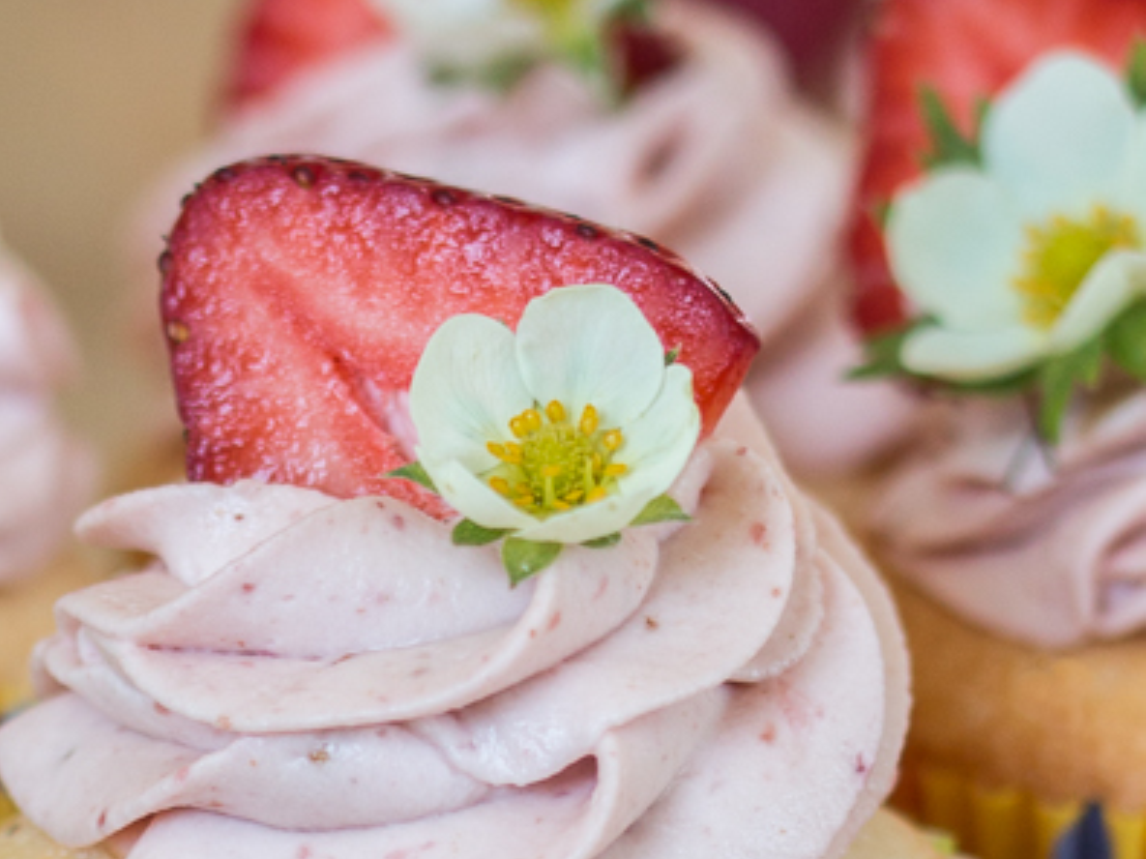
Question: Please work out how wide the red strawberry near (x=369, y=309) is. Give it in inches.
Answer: 0.9 in.

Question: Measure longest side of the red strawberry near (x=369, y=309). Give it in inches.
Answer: 1.4 in.

